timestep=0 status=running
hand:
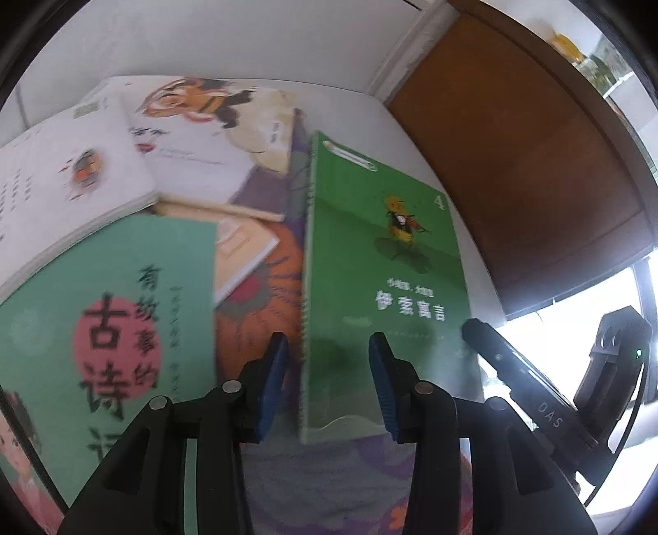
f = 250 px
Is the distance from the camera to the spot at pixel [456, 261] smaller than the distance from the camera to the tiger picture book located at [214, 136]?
Nope
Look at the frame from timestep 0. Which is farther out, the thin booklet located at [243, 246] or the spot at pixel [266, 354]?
The thin booklet located at [243, 246]
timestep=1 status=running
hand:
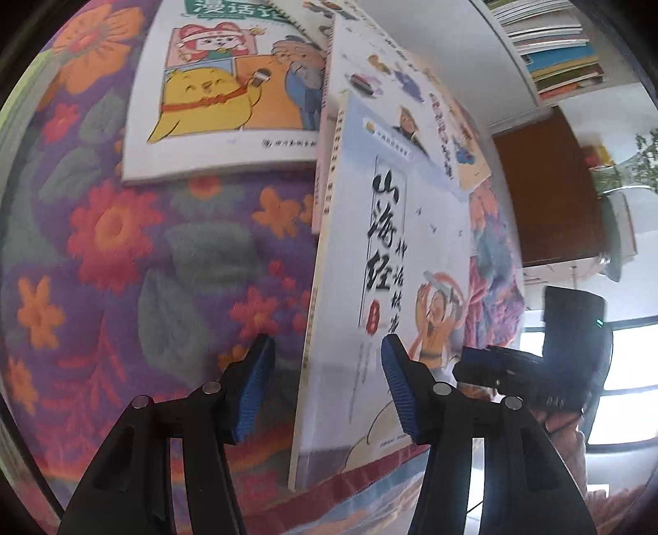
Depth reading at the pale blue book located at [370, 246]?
Approximately 135 millimeters
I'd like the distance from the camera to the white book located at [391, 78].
Approximately 175 millimeters
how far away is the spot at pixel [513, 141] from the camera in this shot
Approximately 460 millimeters
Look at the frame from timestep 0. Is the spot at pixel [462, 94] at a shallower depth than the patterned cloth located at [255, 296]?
Nope
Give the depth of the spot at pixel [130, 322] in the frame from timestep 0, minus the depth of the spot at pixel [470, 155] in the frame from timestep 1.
-198 millimeters
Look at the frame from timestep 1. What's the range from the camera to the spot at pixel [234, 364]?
Approximately 88 millimeters
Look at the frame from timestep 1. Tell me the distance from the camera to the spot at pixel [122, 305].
Approximately 79 millimeters
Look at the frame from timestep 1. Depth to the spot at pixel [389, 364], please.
Approximately 103 millimeters
